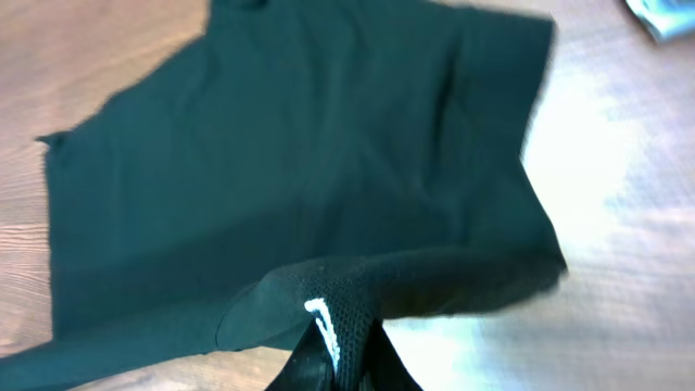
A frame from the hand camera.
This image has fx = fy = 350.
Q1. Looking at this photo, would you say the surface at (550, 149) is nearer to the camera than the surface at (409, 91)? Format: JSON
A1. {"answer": true}

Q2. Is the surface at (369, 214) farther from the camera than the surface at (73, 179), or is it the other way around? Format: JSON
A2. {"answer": "surface at (73, 179)"}

